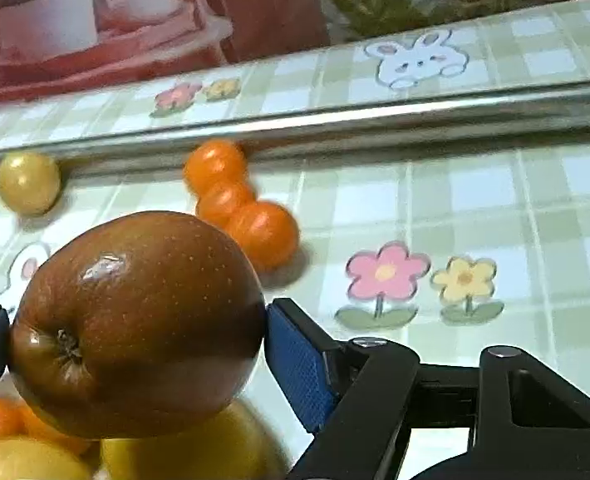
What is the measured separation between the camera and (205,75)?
529 millimetres

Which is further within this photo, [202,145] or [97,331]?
[202,145]

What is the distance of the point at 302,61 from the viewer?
1.642 feet

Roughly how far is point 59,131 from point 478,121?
0.361 m

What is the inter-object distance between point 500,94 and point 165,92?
298mm

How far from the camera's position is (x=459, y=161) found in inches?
13.90

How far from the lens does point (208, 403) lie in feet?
0.436

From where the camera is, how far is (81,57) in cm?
74.0

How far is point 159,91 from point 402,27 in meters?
0.322

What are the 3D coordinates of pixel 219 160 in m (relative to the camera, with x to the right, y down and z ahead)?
(-0.044, -0.047, 0.366)

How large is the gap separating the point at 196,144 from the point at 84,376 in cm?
29.6

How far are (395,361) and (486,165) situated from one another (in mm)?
272

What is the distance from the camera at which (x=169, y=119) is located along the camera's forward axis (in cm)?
48.0

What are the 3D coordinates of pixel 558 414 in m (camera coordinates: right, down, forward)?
(0.039, 0.025, 0.082)

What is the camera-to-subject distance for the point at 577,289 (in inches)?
10.54

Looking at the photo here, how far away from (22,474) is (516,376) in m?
0.164

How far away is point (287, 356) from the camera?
122mm

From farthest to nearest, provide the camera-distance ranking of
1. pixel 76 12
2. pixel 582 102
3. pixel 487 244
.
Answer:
pixel 76 12, pixel 582 102, pixel 487 244

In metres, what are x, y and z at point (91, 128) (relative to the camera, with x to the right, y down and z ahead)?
(-0.172, -0.095, 0.506)

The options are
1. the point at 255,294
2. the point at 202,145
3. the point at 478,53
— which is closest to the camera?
the point at 255,294

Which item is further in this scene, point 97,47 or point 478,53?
point 97,47

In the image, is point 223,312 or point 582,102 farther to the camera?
point 582,102

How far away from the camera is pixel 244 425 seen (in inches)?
8.30
